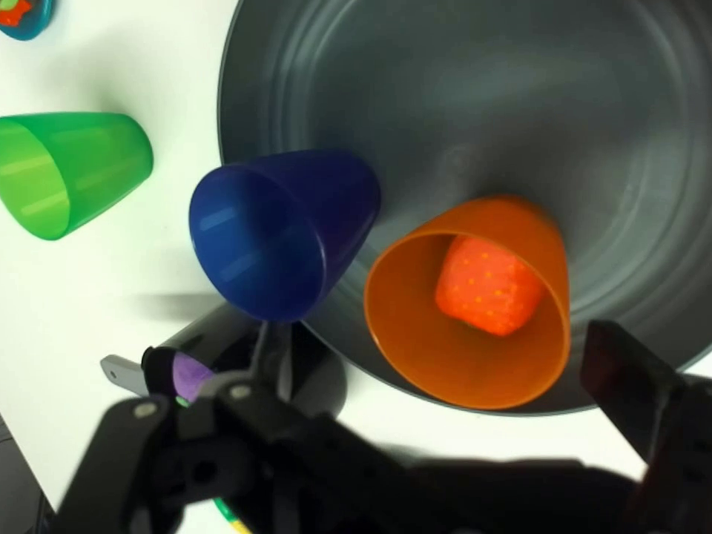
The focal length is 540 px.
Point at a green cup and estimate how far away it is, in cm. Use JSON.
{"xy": [81, 166], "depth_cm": 32.3}
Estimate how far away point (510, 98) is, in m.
0.240
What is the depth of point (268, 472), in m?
0.098
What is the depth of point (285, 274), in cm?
29.1
